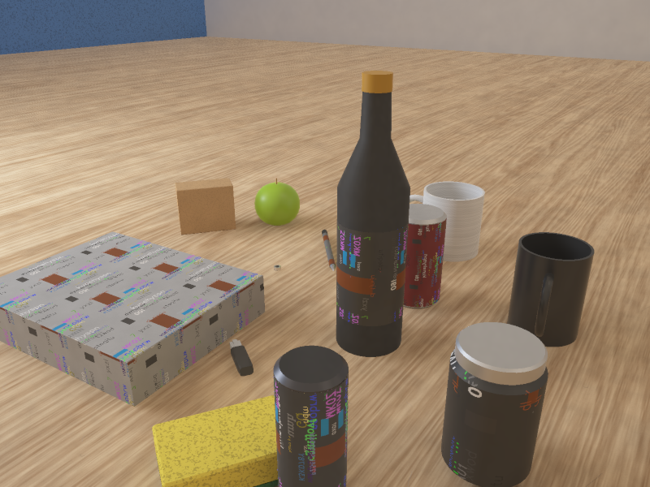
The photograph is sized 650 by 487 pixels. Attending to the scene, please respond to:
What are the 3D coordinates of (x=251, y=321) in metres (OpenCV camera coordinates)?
(-0.090, 0.095, 0.712)

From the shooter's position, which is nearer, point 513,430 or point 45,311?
point 513,430

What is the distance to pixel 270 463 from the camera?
46.5 centimetres

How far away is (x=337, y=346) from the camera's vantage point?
663 millimetres

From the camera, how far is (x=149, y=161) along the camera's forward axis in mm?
1381

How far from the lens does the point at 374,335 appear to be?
2.079 feet

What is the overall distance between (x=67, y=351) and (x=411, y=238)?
401 mm

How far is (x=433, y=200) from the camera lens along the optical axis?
849 mm

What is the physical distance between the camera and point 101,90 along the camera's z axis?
234.4cm

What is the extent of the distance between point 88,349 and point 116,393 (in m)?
0.05

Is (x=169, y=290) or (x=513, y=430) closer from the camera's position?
(x=513, y=430)

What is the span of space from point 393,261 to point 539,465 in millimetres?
231

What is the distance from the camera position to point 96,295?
665 mm

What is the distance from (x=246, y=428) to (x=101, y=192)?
2.690ft

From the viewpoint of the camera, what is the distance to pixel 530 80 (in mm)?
2582

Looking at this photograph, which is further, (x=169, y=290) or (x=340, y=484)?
(x=169, y=290)

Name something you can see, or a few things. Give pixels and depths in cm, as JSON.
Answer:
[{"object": "pen", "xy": [328, 250], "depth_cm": 88.6}, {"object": "mug", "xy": [552, 282], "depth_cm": 61.2}, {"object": "box", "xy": [125, 312], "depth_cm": 63.1}, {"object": "plug", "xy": [240, 358], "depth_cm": 62.2}]

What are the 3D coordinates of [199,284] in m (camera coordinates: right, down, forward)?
(-0.149, 0.049, 0.690)
